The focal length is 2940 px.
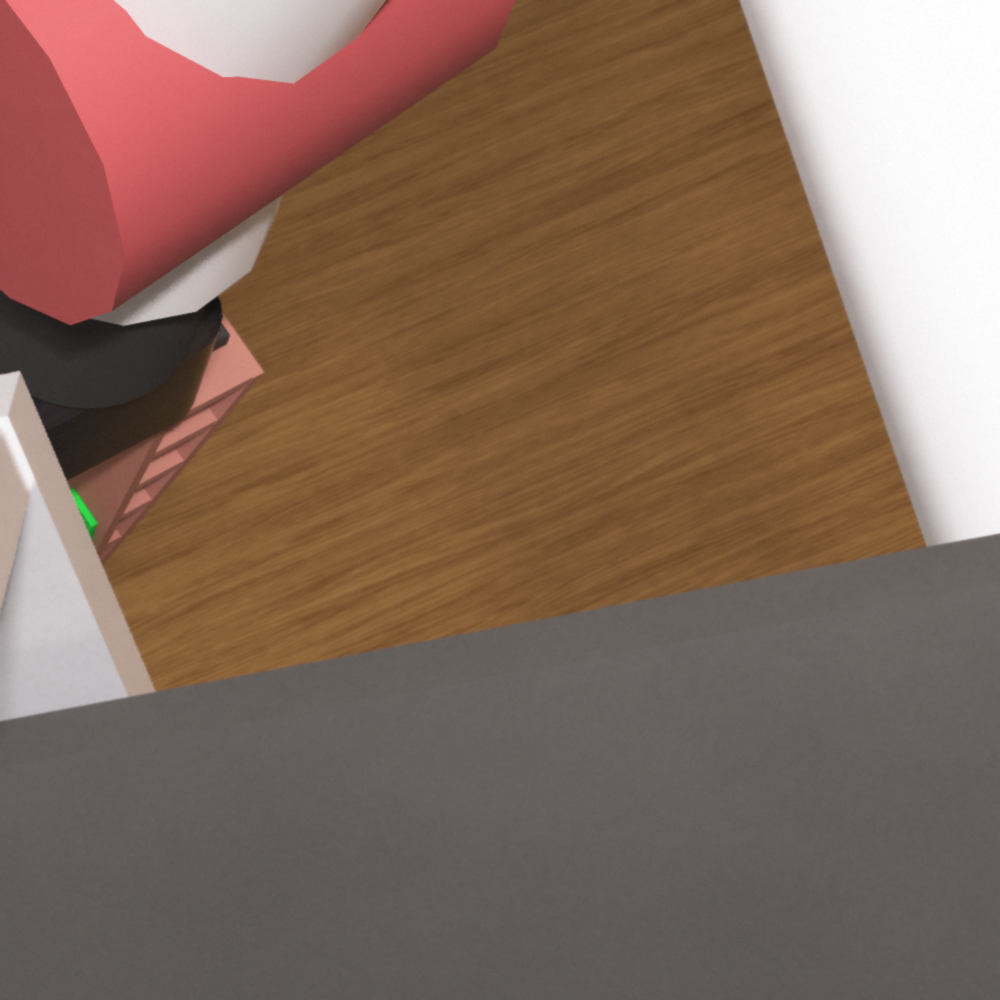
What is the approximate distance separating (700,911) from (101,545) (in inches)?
18.46

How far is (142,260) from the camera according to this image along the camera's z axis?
1.640 ft

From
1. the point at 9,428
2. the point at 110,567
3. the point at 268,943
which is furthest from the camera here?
the point at 110,567

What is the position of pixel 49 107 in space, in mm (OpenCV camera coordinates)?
(-74, -64, 480)

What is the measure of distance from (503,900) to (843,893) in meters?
0.037

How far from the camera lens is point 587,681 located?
0.989ft

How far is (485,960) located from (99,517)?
44.8 cm

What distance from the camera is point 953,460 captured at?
1.239ft

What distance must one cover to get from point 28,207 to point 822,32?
0.660 ft

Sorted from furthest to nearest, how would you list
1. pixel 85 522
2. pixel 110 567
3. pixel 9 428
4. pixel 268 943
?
pixel 110 567 → pixel 85 522 → pixel 268 943 → pixel 9 428

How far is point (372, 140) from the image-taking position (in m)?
2.797

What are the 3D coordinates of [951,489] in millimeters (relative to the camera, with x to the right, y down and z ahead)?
(59, -1, 381)

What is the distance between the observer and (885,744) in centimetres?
30.6

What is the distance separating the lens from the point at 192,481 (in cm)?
240.5

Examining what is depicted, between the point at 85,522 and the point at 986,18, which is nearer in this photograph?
the point at 986,18

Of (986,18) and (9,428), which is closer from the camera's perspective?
(9,428)

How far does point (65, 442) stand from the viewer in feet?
2.120

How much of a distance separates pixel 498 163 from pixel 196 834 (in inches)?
94.84

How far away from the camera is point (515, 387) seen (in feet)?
7.855

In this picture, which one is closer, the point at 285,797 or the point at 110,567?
the point at 285,797

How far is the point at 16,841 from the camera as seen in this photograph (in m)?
0.316

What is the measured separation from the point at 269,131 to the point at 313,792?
0.704ft

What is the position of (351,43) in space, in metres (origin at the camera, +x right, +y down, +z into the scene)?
(-0.026, -0.079, 0.508)
